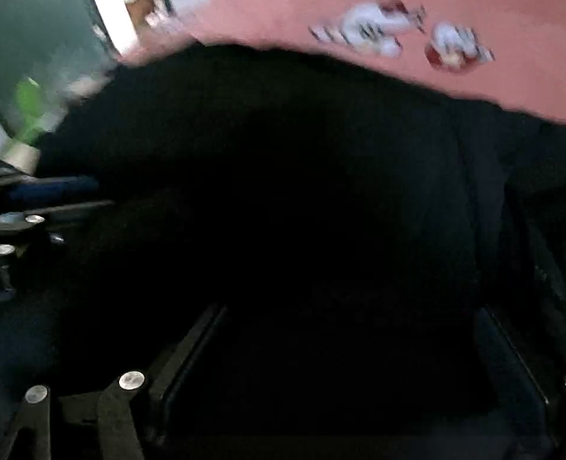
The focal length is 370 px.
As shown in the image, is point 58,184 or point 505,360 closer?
point 505,360

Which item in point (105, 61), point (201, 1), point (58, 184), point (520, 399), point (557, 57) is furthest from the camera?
point (105, 61)

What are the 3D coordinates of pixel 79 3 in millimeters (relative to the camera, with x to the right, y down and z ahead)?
(-1202, -1185, 1506)

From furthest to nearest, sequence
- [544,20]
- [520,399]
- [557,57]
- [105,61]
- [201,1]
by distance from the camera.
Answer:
[105,61] → [201,1] → [544,20] → [557,57] → [520,399]

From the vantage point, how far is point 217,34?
20.54 inches

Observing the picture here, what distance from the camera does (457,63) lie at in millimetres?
365

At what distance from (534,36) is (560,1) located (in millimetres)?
234

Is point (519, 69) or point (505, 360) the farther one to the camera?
point (519, 69)

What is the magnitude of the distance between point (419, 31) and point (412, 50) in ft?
0.194

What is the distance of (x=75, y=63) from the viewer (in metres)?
1.639

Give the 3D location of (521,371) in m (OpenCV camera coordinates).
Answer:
(0.057, 0.037, 0.072)

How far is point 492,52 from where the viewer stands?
1.200 ft

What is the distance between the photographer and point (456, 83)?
34.5cm

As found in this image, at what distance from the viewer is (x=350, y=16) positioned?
481 millimetres

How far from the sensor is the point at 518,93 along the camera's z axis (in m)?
0.311

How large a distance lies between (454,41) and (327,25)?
185mm

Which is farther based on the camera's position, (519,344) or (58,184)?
(58,184)

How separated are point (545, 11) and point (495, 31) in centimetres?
17.0

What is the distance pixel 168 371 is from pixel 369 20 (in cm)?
53.1

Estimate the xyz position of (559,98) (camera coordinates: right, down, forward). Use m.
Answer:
(0.289, -0.140, 0.289)

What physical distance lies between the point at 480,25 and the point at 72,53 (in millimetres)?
1997

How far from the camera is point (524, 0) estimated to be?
17.84 inches

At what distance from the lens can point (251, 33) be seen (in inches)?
19.50
